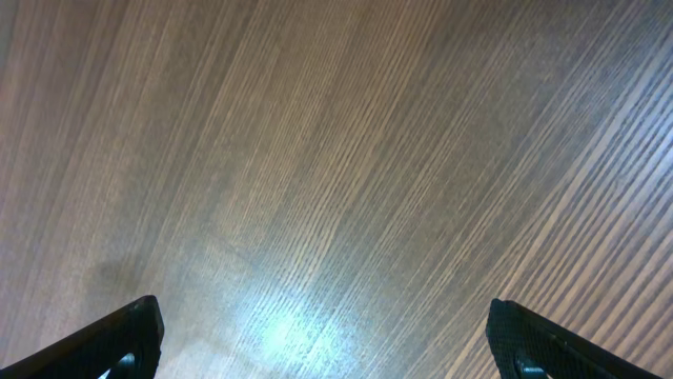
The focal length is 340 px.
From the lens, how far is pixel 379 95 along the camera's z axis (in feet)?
0.790

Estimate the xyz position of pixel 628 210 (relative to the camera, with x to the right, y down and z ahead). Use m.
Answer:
(0.180, 0.013, 0.206)

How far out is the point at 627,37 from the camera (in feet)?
0.650

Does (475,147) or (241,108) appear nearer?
(475,147)

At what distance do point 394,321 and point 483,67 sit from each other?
18.8cm

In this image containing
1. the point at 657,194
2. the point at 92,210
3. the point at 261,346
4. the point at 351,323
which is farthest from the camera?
the point at 92,210

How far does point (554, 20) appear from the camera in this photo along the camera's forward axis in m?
0.207

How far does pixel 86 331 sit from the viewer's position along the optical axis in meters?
0.069

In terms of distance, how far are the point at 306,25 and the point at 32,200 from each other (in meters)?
0.336

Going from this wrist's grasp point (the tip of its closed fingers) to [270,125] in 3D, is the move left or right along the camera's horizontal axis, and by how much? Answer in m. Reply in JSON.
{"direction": "left", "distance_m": 0.049}

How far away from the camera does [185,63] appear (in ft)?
0.925

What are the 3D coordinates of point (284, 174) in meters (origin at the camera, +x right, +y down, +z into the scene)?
(-0.038, -0.011, 0.267)

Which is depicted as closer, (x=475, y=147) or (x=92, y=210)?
(x=475, y=147)

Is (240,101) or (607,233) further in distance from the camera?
(240,101)

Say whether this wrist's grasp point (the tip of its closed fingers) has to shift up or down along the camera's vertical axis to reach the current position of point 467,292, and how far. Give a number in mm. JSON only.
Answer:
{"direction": "down", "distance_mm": 38}

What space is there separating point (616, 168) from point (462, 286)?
0.394ft

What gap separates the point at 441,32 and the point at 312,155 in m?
0.122

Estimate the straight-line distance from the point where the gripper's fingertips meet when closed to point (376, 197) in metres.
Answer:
0.159

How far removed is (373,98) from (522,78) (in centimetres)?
9.5

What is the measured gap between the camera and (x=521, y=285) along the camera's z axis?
22.7 cm

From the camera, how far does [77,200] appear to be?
0.332 meters

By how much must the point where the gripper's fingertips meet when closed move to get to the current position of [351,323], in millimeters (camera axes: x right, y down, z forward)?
(14, 70, 169)

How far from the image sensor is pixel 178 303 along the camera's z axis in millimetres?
309

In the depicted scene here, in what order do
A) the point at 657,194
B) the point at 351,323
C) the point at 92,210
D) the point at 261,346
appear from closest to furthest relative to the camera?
the point at 657,194 < the point at 351,323 < the point at 261,346 < the point at 92,210

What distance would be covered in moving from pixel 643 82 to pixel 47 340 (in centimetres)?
56.5

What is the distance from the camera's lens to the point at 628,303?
8.32 inches

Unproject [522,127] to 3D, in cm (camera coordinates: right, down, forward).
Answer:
(12.1, -3.9, 21.8)
